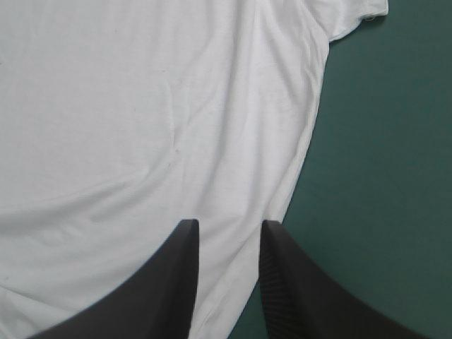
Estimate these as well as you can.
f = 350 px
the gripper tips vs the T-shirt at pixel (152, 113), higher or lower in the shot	lower
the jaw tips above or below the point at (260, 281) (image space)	above
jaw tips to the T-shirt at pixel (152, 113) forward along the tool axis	9.7 inches
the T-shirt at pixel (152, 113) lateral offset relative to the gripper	3.0 inches left
